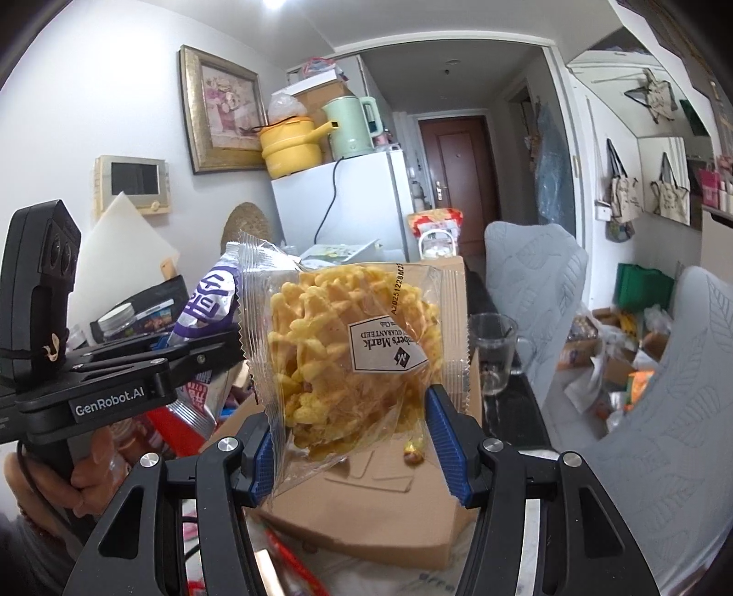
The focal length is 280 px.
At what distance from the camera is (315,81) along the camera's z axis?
3.020ft

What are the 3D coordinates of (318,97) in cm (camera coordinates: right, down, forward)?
(-19.9, -85.4, 96.7)

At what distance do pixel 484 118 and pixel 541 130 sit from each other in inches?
71.46

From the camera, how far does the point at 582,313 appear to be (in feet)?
4.562

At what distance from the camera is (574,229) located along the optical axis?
4.659 ft

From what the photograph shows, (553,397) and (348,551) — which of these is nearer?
(348,551)

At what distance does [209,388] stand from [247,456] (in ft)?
0.276

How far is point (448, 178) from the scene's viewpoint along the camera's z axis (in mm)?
3420

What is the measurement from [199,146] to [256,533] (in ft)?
3.011

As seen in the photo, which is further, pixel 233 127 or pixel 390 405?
pixel 233 127

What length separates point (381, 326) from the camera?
104 mm

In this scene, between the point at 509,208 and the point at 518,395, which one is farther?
the point at 509,208

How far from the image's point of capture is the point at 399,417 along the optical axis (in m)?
0.104

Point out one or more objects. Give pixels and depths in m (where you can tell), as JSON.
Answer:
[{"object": "glass mug", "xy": [496, 349]}, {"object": "box", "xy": [367, 519], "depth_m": 0.241}, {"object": "small gold wrapped sweet", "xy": [411, 452]}]

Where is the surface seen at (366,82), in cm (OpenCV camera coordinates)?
(0.5, -130.9, 135.1)

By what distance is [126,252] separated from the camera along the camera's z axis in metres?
0.446

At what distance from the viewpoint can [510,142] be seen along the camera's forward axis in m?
2.528

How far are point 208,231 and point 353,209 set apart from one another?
0.497 meters
